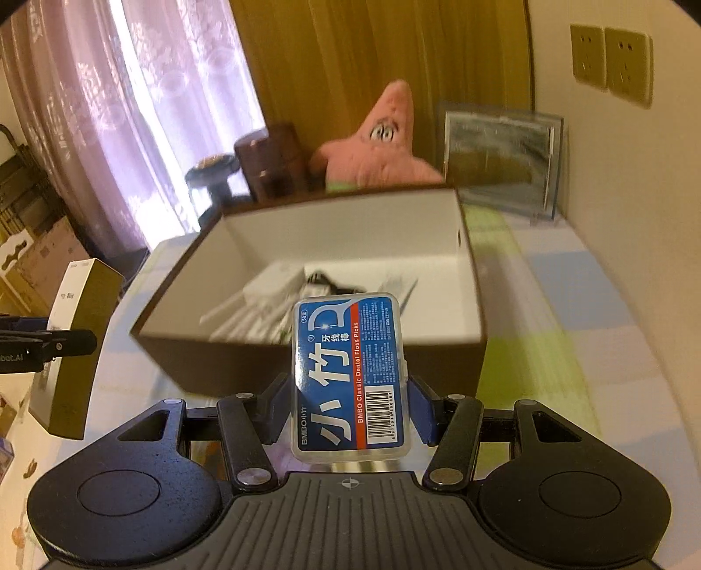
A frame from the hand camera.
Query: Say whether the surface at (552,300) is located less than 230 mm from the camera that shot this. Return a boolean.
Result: False
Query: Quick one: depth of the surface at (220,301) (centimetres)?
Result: 45.5 cm.
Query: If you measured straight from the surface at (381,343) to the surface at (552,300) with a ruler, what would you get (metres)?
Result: 0.328 m.
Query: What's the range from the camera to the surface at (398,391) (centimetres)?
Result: 12.8 cm.
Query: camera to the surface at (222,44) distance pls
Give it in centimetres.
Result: 98.3 cm.
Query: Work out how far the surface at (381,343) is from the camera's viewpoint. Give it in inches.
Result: 5.5 in.
